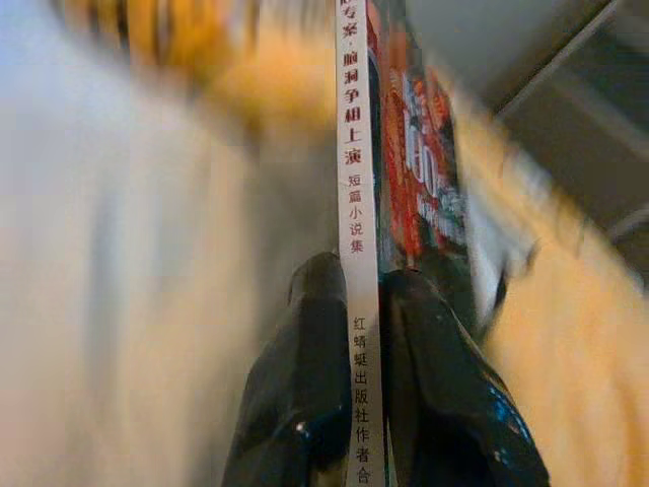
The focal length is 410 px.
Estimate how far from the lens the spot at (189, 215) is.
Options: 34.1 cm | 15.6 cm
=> 15.6 cm
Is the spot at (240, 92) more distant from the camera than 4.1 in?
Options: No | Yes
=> Yes
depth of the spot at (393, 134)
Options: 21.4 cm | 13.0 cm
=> 13.0 cm
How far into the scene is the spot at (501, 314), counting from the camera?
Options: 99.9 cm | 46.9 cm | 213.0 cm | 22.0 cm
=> 22.0 cm
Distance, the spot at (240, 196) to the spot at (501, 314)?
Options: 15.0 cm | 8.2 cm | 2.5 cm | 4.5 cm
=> 15.0 cm
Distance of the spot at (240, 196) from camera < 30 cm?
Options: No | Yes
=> Yes
